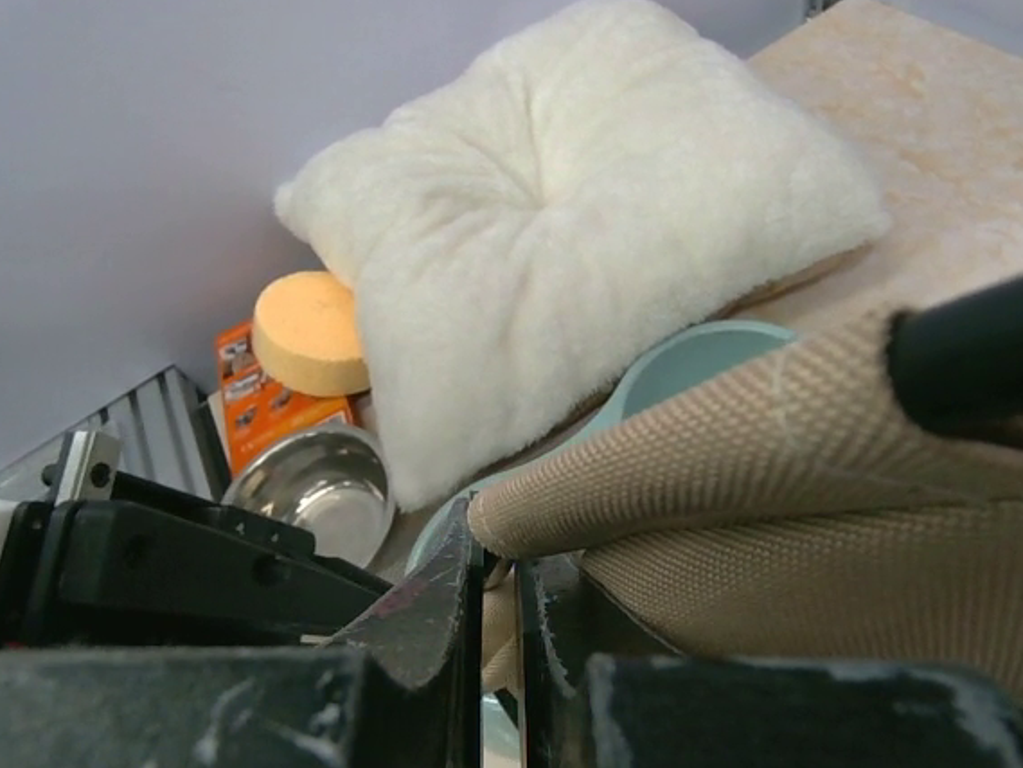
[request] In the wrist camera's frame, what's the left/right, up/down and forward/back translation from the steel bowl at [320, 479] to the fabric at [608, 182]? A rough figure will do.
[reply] 0.20 metres to the right; 0.20 metres up; 0.05 metres back.
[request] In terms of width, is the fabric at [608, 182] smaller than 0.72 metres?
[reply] Yep.
